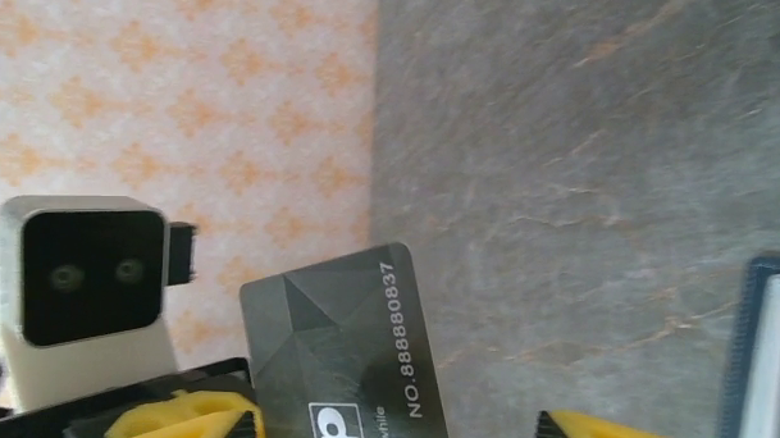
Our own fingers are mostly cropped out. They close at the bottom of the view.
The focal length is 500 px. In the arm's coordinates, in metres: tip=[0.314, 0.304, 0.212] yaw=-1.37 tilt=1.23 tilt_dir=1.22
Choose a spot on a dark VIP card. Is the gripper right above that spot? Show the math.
Dark VIP card: pixel (343, 377)
Spot straight below the gripper: (395, 432)
Error right in the image ≈ -0.006 m
Error up in the image ≈ 0.009 m
Image right, in the arm's axes = (cos(yaw), sin(yaw)) = (cos(-1.37), sin(-1.37)) = (0.199, -0.980)
Image up, in the arm's axes = (-sin(yaw), cos(yaw)) = (0.980, 0.199)
Move = error right * image right + error up * image up = -0.006 * (0.199, -0.980) + 0.009 * (0.980, 0.199) = (0.008, 0.008) m
Goal = tip + move = (0.314, 0.304) + (0.008, 0.008) = (0.322, 0.312) m
Distance to move = sqrt(0.008^2 + 0.008^2) = 0.011 m
Lined up (within 0.02 m)? 0.011 < 0.02, so yes
